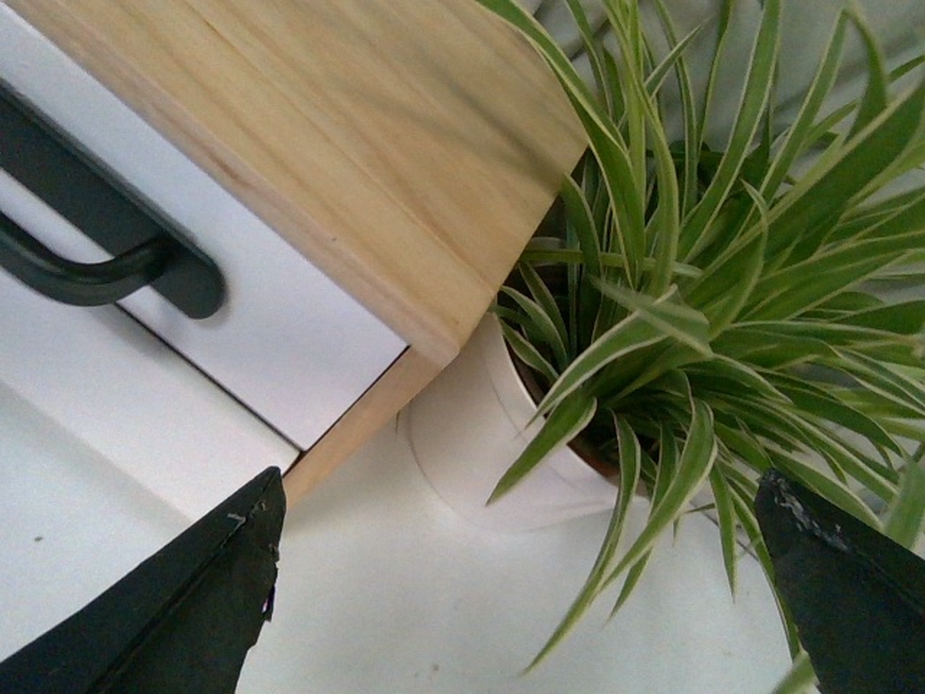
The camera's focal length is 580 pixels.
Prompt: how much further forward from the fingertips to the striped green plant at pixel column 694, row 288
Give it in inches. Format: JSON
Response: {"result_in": 6.5}

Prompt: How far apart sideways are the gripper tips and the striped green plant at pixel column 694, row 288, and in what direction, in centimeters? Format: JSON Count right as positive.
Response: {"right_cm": 9.6}

